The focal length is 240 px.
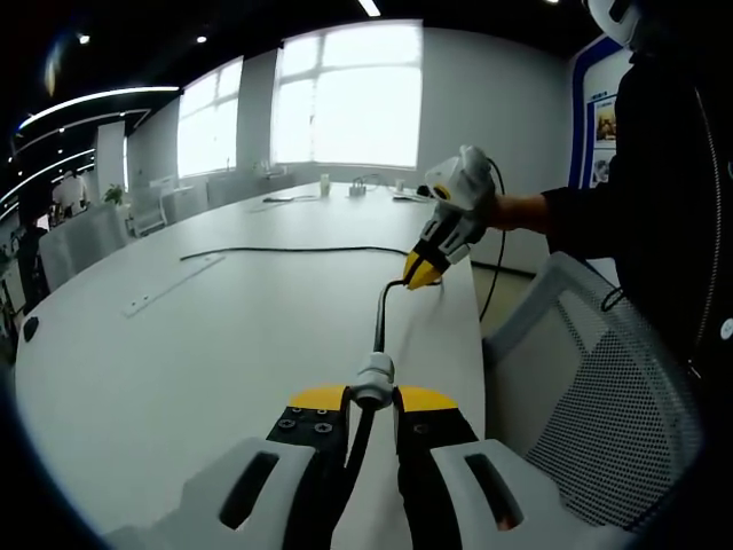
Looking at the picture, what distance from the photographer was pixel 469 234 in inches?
11.53

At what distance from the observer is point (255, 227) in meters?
0.763

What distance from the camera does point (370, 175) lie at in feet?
7.763

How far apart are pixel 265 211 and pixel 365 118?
6.156 ft

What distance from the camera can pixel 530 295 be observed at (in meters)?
0.259

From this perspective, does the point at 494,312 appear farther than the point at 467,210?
Yes

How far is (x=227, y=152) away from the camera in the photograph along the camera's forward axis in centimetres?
282.2

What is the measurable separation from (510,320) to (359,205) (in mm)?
977

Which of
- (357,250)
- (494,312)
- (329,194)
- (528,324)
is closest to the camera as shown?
(528,324)

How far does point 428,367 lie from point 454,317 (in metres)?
0.120

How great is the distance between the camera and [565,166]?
161.6 cm

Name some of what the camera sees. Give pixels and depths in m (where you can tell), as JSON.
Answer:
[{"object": "cable", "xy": [381, 312]}, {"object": "gland", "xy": [372, 379], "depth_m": 0.116}]

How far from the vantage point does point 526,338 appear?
253 mm

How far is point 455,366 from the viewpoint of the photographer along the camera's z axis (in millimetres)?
277

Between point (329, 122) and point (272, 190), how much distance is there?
3.350 ft

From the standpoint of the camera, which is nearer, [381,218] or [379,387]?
[379,387]

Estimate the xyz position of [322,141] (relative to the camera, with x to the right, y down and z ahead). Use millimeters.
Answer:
(-549, -1559, 2427)

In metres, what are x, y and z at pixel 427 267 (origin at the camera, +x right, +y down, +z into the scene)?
(0.078, -0.014, 0.322)
